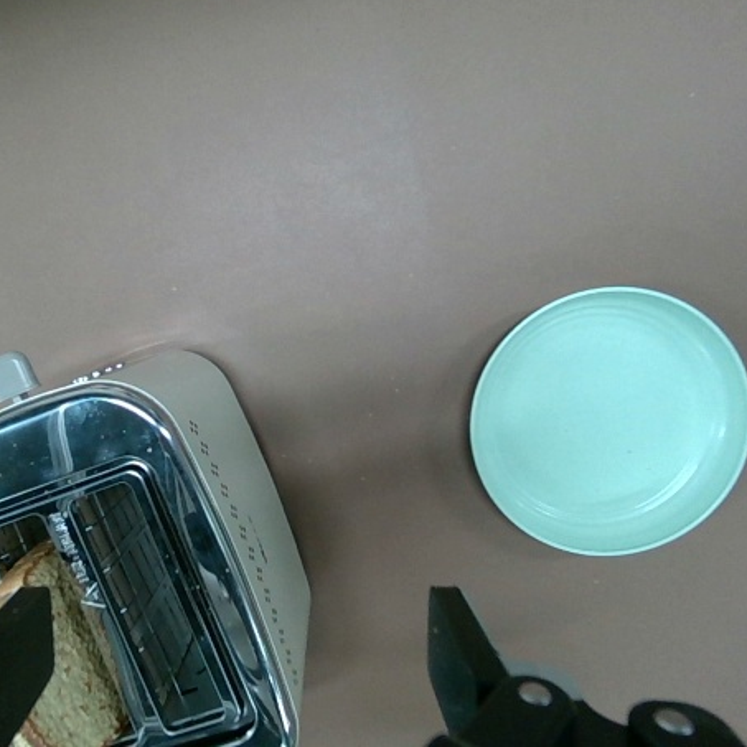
(1) Current distance from fingertips to the toaster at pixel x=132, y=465?
a) 8.7 cm
b) 17.3 cm
Solution: b
(2) Q: lateral offset of the blue plate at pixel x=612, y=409 from the end effector's fingertips.
a) right: 25.6 cm
b) left: 25.6 cm
Solution: a
(3) In the direction the gripper is pointing, how far off is the blue plate?
a) 31.2 cm
b) 58.8 cm
Solution: a
